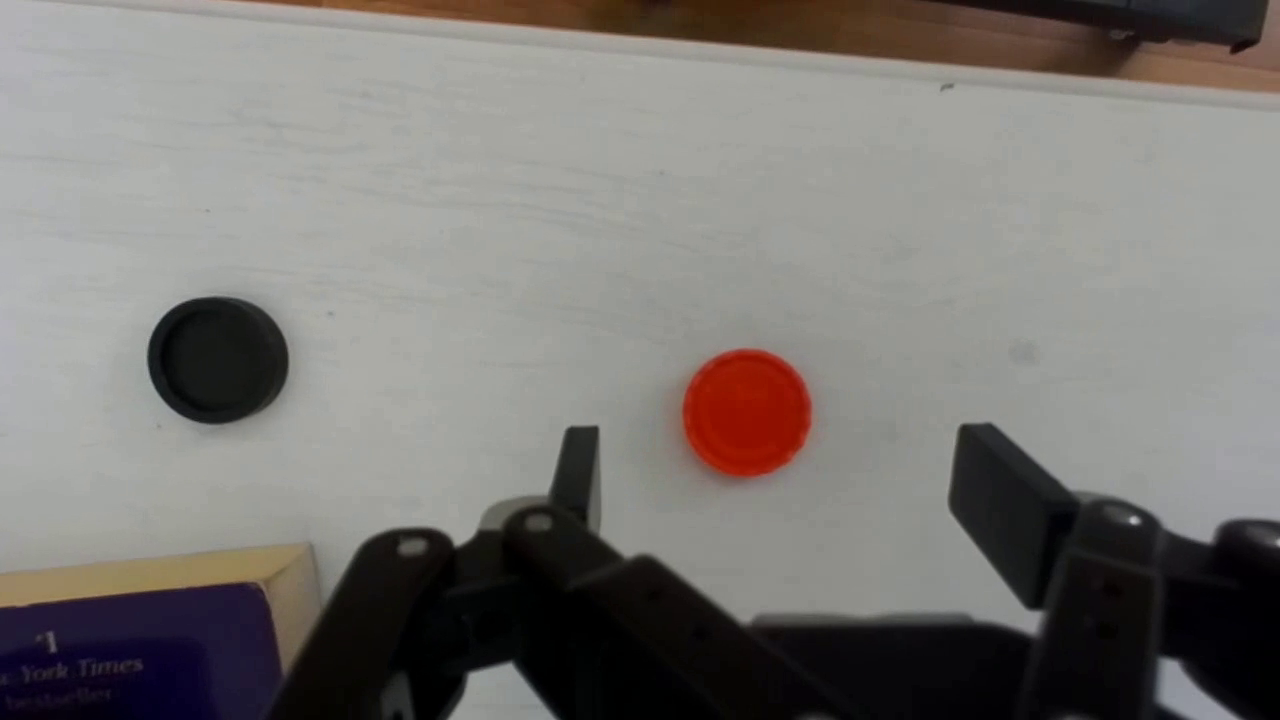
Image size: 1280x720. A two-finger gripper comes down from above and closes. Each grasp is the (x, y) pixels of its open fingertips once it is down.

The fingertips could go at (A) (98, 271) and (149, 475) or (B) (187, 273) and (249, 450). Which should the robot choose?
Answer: B

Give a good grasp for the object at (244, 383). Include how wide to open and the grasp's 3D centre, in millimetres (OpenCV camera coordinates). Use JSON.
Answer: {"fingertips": [[203, 258], [236, 465]], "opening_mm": 53, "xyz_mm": [-108, 0, 186]}

